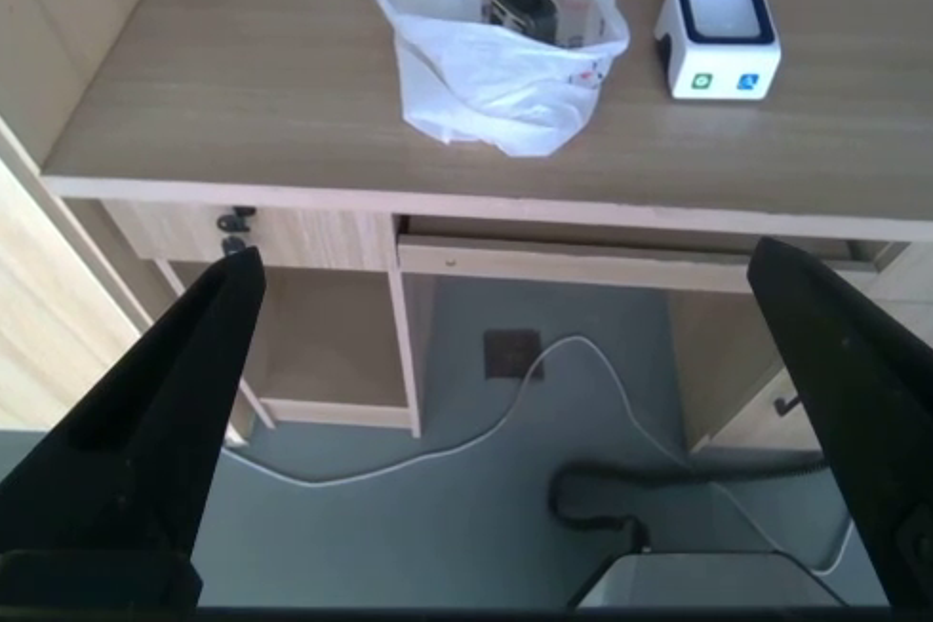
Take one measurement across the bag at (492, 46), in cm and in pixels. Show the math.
Actual size ≈ 20.5 cm
Endpoints: (397, 46), (627, 46)
Apparent size = 627 − 397 = 230 px
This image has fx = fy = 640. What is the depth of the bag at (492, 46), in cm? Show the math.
Distance = focal length × actual size / apparent size = 640 × 20.5 / 230 = 57.0 cm
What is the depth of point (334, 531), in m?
1.065
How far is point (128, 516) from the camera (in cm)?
8.1
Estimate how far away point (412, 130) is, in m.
0.587
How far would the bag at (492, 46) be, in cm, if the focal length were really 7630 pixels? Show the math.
Distance = focal length × actual size / apparent size = 7630 × 20.5 / 230 = 680.1 cm
